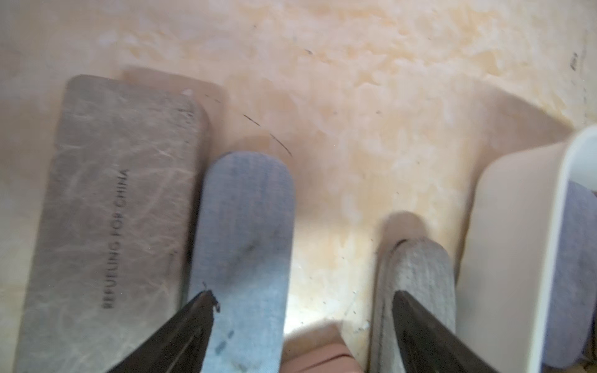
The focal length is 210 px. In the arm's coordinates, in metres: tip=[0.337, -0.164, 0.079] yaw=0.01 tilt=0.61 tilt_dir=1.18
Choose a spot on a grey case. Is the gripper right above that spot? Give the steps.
Grey case: pixel (117, 228)
Going straight down, the gripper lands at: (284, 275)
Offset right in the image ≈ -0.088 m
Offset up in the image ≈ 0.031 m
Image right, in the arm's axes = (cos(yaw), sin(yaw)) = (cos(0.01), sin(0.01)) = (1.000, 0.010)
Image up, in the arm's axes = (-sin(yaw), cos(yaw)) = (-0.010, 1.000)
Move = offset right × image right + offset up × image up = -0.088 × (1.000, 0.010) + 0.031 × (-0.010, 1.000) = (-0.088, 0.030) m
New position = tip + move = (0.337, -0.164) + (-0.088, 0.030) = (0.249, -0.134) m
Distance to move = √((-0.088)² + 0.030²) = 0.093 m
Lined up (within 0.02 m)? 0.093 ≥ 0.02, so no
